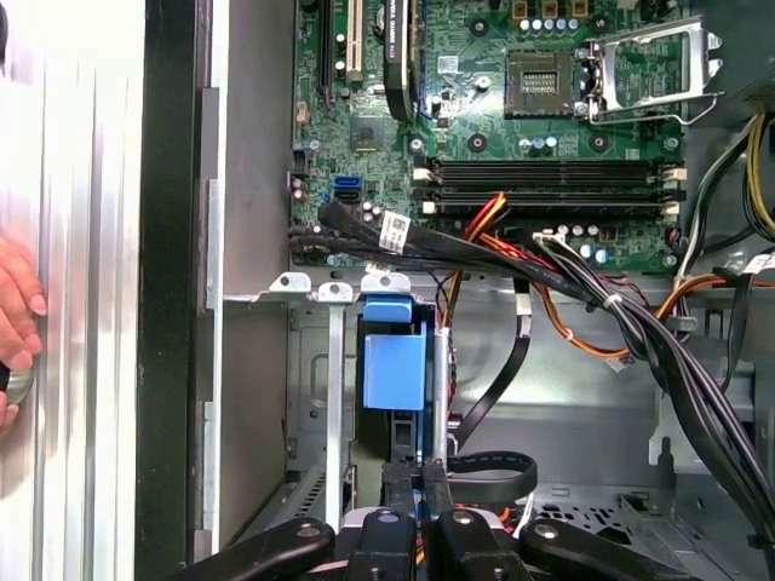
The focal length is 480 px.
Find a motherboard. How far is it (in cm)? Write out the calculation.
Pixel: (437, 105)
Edge pixels: (294, 136), (681, 136)
Span in pixels = 681 - 294 = 387 px
Physical span ≈ 24.2 cm
Depth = focal length * physical span / span in pixels = 480 * 24.2 / 387 = 30.0 cm
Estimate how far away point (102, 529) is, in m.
0.346
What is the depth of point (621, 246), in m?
0.296
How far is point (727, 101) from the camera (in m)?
0.264
